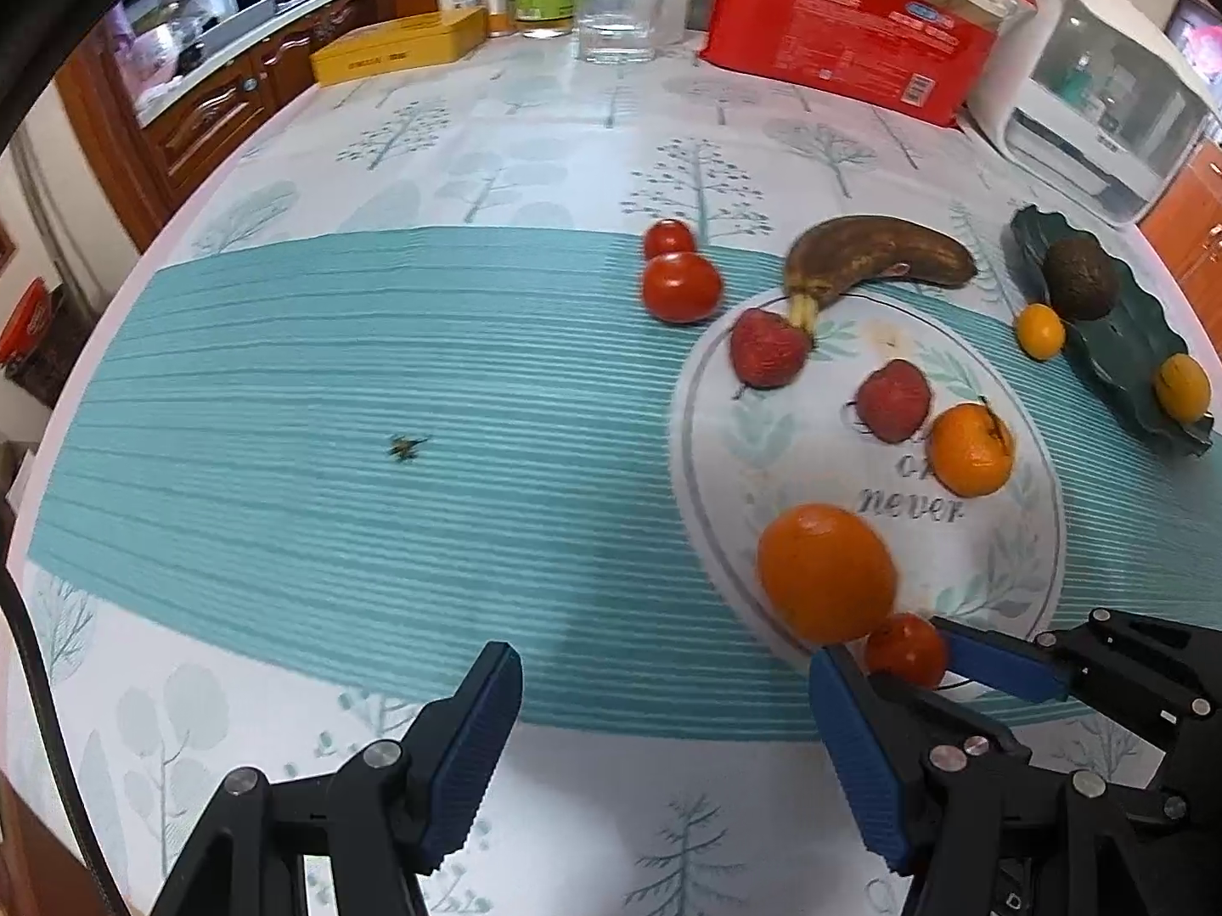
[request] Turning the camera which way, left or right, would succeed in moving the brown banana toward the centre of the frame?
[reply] right
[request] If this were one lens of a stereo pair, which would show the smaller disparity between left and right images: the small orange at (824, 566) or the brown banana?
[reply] the brown banana
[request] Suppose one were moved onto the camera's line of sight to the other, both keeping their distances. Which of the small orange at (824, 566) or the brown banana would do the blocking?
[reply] the small orange
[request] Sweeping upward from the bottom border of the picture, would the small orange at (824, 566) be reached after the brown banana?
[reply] no
